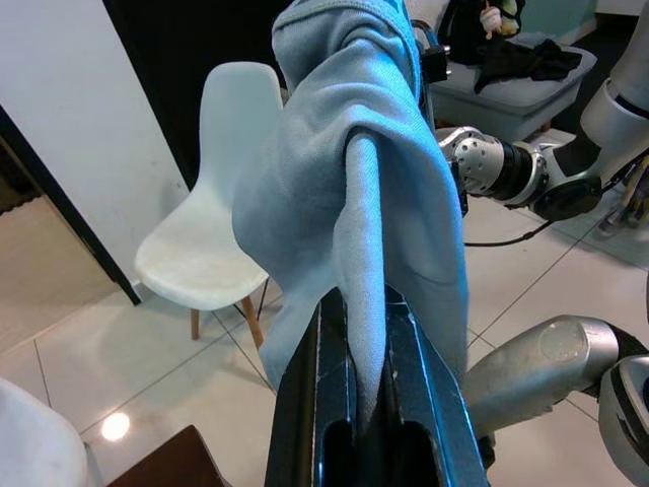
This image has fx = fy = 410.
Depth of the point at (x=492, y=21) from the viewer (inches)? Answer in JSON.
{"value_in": 46.9}
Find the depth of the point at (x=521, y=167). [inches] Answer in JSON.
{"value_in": 15.7}
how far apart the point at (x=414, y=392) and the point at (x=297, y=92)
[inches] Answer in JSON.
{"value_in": 4.0}
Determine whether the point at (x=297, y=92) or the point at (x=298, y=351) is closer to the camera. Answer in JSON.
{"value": "point at (x=298, y=351)"}
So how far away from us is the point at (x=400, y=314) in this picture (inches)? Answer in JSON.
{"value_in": 3.1}
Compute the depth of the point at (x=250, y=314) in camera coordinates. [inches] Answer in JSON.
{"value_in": 39.5}
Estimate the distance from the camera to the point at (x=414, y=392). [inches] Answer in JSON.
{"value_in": 2.6}
